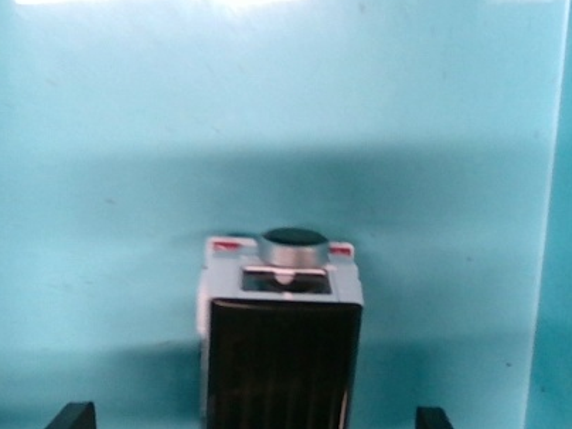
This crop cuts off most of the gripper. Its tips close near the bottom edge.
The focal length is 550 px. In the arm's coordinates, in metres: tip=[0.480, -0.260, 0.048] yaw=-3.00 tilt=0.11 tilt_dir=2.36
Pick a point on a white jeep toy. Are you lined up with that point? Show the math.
White jeep toy: at (276, 390)
Spot straight below the gripper: (260, 421)
Error right in the image ~ 0.005 m
Error up in the image ~ 0.013 m
Image right, in the arm's axes = (cos(yaw), sin(yaw)) = (cos(-3.00), sin(-3.00)) = (-0.990, -0.141)
Image up, in the arm's axes = (-sin(yaw), cos(yaw)) = (0.141, -0.990)
Move = error right * image right + error up * image up = 0.005 * (-0.990, -0.141) + 0.013 * (0.141, -0.990) = (-0.003, -0.014) m
New position = tip + move = (0.480, -0.260) + (-0.003, -0.014) = (0.477, -0.274) m
Distance to move = sqrt((-0.003)**2 + (-0.014)**2) = 0.014 m
Lined up (within 0.02 m)? 0.014 < 0.02, so yes
